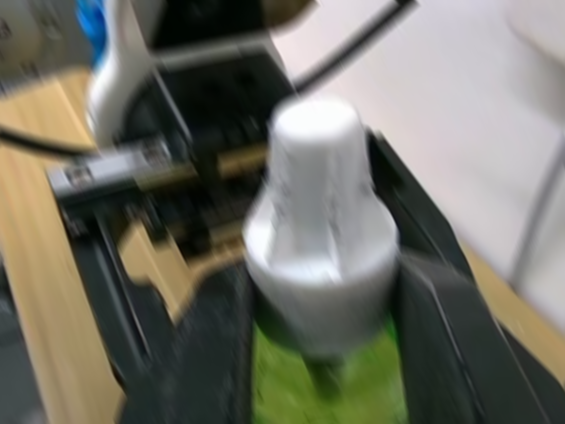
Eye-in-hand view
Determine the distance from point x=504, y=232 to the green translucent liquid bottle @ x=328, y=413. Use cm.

About 29.5 cm

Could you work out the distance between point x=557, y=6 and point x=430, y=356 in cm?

About 21.4 cm

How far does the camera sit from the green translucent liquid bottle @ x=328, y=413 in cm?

About 10.3 cm

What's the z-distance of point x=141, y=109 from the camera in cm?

About 14.6 cm

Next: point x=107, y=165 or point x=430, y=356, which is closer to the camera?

Point x=430, y=356

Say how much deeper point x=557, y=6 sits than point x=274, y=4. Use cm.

About 11.1 cm

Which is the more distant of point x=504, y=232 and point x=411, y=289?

Point x=504, y=232

